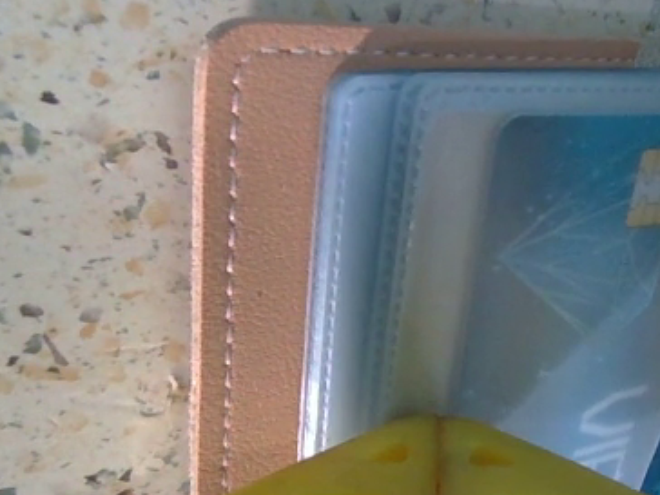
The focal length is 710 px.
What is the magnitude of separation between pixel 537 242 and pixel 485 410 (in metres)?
0.025

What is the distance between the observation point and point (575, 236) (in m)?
0.089

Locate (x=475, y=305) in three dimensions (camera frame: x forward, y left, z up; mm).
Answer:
(88, -18, -7)

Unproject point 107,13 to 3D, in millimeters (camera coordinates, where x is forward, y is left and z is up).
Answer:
(69, 21, 22)

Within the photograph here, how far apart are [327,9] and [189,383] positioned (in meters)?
0.047

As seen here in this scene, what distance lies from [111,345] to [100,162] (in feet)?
0.071

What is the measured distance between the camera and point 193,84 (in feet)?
0.245

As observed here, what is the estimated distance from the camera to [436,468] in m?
0.076

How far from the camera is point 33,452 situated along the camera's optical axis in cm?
8.5

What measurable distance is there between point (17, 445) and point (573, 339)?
0.229 ft

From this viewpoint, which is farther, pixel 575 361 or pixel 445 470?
pixel 575 361

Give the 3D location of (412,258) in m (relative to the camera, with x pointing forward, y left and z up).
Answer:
(0.082, -0.010, -0.001)

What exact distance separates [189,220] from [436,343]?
3.3 cm

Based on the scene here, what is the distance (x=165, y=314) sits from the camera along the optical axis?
0.085 meters

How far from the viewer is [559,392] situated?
0.328 feet

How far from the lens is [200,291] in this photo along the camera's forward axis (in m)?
0.081

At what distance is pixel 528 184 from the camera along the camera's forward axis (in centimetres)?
8.3

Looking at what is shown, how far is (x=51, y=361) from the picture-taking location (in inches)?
3.22

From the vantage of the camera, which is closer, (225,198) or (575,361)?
(225,198)

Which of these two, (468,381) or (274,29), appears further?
(468,381)

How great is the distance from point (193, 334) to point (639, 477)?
0.081 meters
